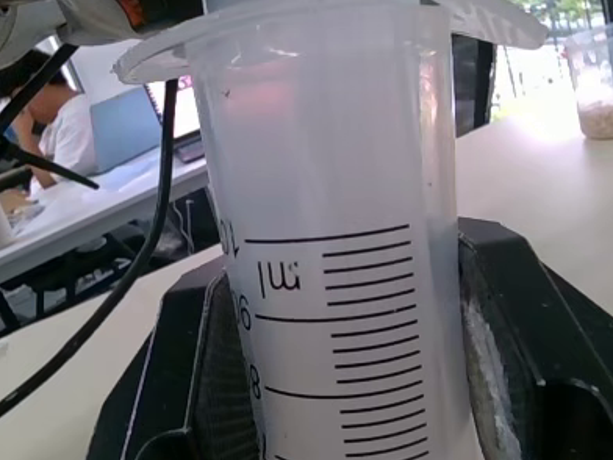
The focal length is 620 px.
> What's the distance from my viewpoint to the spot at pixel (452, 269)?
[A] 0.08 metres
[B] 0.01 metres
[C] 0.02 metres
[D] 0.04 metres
A
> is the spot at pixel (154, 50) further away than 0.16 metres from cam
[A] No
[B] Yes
A
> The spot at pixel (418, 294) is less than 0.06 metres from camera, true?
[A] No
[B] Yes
A
